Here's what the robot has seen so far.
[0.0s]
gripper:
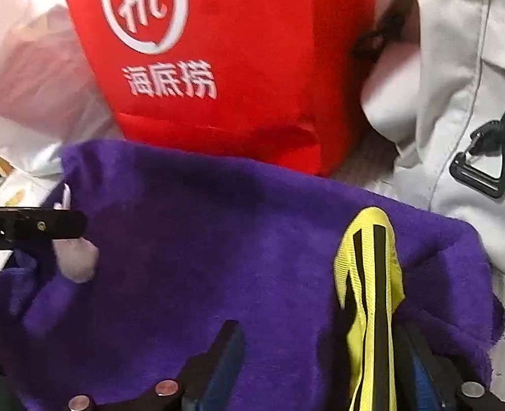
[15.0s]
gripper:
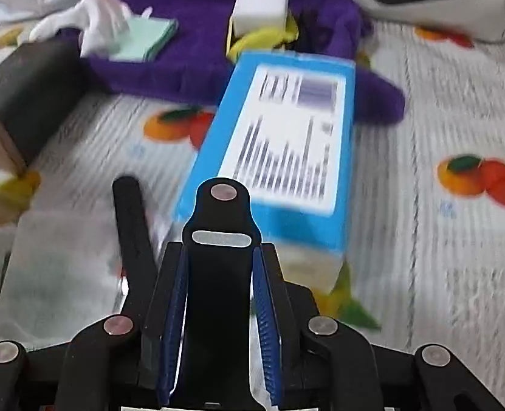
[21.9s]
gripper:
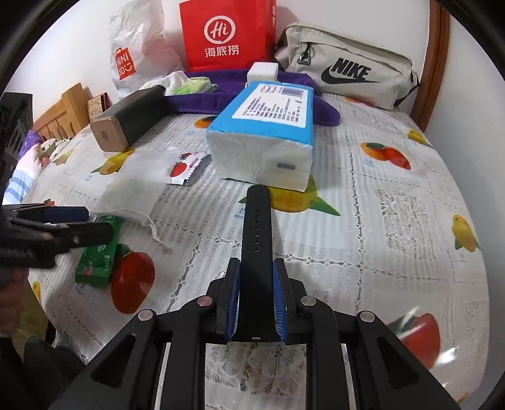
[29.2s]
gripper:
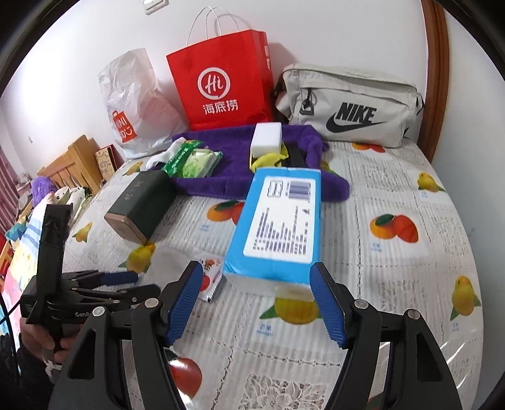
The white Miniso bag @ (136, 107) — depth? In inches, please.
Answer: I'd estimate 14.4 inches.
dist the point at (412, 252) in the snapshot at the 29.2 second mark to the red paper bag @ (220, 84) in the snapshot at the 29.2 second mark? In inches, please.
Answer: 19.4 inches
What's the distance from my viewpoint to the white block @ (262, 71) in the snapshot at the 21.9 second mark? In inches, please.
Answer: It's 11.1 inches away.
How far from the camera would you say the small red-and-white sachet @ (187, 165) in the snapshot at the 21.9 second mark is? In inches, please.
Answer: 7.6 inches.
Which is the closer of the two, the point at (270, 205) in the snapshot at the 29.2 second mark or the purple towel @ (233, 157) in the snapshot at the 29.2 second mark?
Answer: The point at (270, 205) in the snapshot at the 29.2 second mark, by the look of it.
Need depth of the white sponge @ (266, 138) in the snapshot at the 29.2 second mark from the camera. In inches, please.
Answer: Looks like 12.8 inches.
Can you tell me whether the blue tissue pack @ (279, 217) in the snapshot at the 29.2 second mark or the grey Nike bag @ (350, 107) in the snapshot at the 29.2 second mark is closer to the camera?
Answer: The nearer one is the blue tissue pack.
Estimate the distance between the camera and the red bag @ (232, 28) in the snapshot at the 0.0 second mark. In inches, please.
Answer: It's roughly 6.0 inches from the lens.
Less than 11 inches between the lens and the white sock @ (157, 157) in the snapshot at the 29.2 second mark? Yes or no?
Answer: no
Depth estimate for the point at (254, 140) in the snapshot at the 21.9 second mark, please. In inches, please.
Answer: Its depth is about 5.7 inches.
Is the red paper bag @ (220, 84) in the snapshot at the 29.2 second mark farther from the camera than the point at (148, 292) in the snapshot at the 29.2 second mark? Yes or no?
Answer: yes
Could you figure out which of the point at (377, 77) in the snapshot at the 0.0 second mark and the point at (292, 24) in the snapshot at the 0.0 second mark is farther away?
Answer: The point at (377, 77) in the snapshot at the 0.0 second mark is the more distant one.
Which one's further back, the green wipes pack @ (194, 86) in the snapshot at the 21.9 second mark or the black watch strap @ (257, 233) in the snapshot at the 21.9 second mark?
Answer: The green wipes pack is further.
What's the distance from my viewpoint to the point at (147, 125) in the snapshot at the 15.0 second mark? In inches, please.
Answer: Approximately 12.2 inches.
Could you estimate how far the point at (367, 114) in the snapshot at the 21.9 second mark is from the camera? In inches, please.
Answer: It's roughly 12.3 inches from the lens.
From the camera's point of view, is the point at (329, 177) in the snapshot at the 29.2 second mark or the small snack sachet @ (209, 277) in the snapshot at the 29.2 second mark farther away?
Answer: The point at (329, 177) in the snapshot at the 29.2 second mark is deeper.
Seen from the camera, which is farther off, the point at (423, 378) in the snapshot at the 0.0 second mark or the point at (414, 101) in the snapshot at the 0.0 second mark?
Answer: The point at (414, 101) in the snapshot at the 0.0 second mark sits farther back.
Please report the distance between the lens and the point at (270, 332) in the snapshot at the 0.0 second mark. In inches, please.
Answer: I'd say 6.4 inches.
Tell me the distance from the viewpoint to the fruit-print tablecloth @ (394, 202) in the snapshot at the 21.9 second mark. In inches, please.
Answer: The fruit-print tablecloth @ (394, 202) in the snapshot at the 21.9 second mark sits about 6.6 inches away.
